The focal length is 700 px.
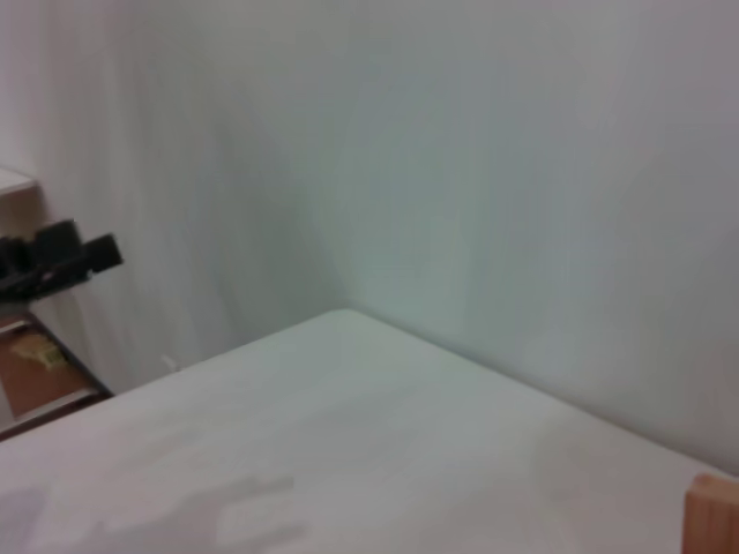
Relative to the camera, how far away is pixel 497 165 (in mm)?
574

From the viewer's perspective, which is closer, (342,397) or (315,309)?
(342,397)

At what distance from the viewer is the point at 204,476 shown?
21.98 inches

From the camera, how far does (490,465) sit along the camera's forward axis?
531 mm

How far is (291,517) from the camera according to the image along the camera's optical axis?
0.50 m

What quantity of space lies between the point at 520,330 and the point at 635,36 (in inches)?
10.43

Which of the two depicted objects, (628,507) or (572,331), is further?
(572,331)

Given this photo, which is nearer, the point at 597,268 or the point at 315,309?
the point at 597,268

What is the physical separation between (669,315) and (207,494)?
0.36 meters

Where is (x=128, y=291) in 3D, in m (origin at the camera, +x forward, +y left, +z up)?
(1.575, 0.557, -0.028)

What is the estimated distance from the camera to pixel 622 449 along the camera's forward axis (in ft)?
1.74

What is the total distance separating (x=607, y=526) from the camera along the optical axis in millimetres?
461

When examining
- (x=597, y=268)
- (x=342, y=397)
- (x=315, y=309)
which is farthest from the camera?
(x=315, y=309)

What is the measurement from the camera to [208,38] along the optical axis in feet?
2.93

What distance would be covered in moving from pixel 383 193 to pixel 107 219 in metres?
0.98

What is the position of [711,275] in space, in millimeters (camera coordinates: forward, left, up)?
(457, -217, 2)

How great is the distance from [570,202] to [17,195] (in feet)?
6.33

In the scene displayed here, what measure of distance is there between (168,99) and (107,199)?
475 millimetres

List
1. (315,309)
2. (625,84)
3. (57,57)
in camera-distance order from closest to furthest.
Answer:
(625,84) → (315,309) → (57,57)

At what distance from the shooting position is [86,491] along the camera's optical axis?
56.0 cm

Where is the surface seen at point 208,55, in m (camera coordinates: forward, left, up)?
(0.907, 0.218, 0.287)

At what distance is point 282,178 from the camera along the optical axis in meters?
0.86

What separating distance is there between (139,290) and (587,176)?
3.940 feet
